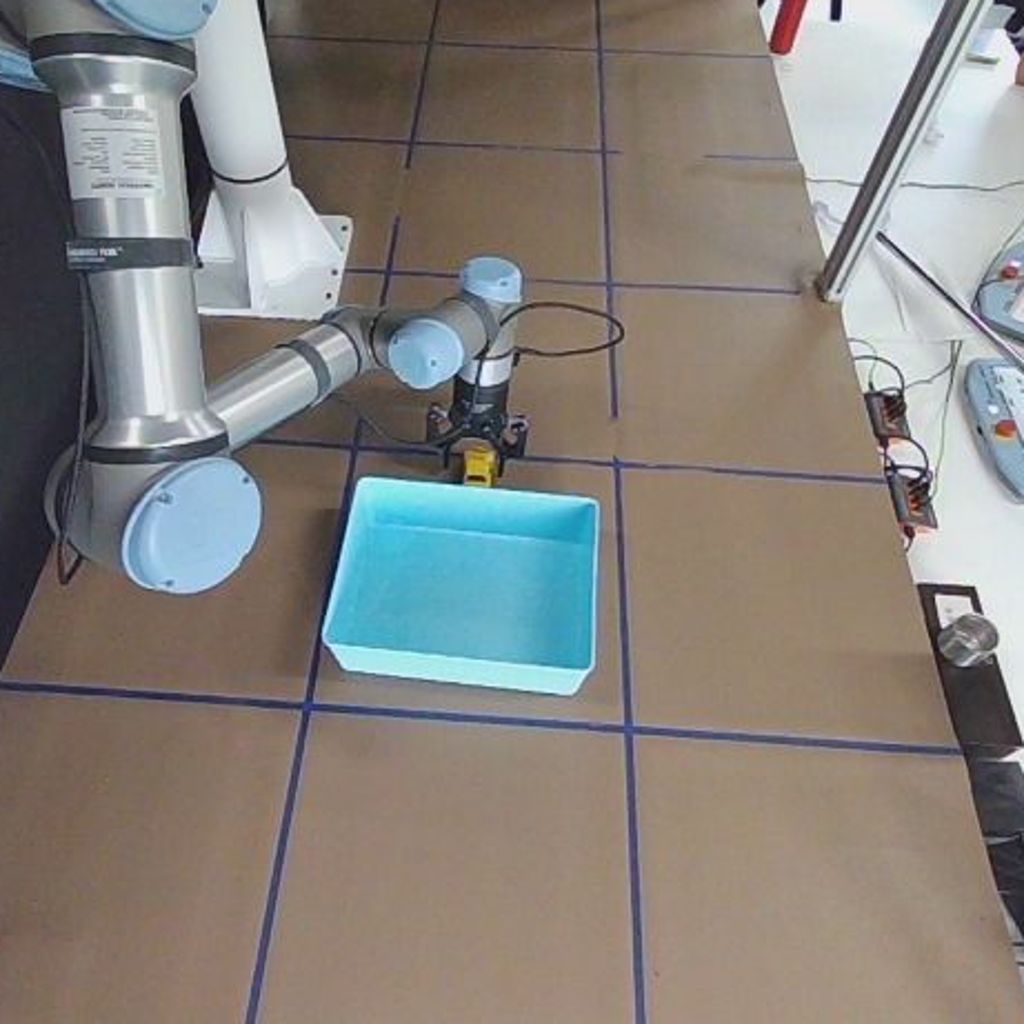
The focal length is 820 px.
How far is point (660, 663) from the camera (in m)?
1.06
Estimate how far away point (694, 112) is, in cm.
178.4
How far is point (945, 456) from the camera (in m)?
1.37
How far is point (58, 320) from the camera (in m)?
0.62
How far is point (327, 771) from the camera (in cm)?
97.8
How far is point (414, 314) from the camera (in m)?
0.96
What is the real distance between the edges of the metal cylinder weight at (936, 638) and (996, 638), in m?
0.08
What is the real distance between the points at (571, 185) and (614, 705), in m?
1.06
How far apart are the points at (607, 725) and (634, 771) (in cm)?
6.1
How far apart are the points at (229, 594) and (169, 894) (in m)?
0.36
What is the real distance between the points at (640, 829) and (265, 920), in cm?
42.9
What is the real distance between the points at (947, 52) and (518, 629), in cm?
94.2
